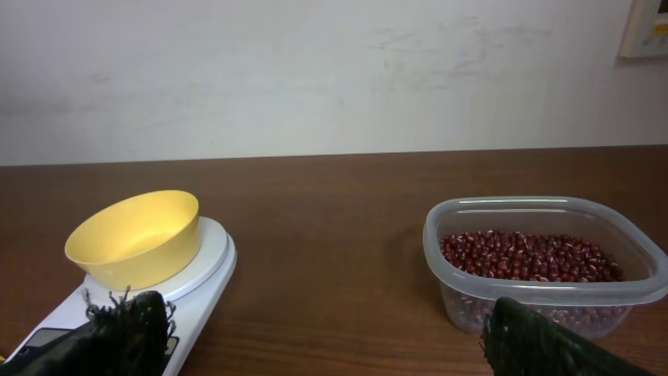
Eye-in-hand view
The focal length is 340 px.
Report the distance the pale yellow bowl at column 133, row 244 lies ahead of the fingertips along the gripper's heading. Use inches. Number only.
9.2
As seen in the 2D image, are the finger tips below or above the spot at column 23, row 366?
Above
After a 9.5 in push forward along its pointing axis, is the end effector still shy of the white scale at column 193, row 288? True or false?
False
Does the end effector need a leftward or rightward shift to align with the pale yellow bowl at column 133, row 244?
left
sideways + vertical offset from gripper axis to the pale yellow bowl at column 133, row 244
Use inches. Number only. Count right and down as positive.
[-8.6, 5.4]
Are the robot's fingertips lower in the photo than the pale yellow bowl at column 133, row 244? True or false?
True
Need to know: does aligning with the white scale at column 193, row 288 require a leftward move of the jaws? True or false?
True
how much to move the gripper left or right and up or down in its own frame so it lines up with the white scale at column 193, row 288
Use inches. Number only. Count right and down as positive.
[-5.1, 5.8]
